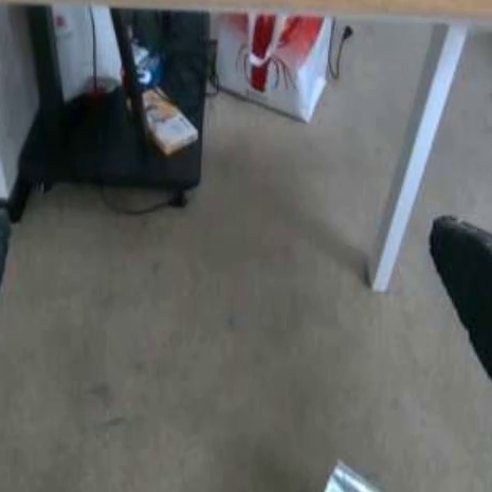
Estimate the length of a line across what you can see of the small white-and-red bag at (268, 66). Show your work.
Physical size ≈ 32.8 cm
Edge pixels: (215, 64), (328, 70)
Apparent size = sqrt((328 - 215)^2 + (70 - 64)^2) = 113 px
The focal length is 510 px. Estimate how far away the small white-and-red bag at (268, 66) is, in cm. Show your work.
Distance = focal length * physical size / apparent size = 510 * 32.8 / 113 = 148.0 cm
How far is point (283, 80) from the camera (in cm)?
137.4
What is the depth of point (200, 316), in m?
1.010
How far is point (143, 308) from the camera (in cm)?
102.3
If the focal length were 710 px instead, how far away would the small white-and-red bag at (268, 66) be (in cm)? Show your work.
Distance = focal length * physical size / apparent size = 710 * 32.8 / 113 = 206.1 cm
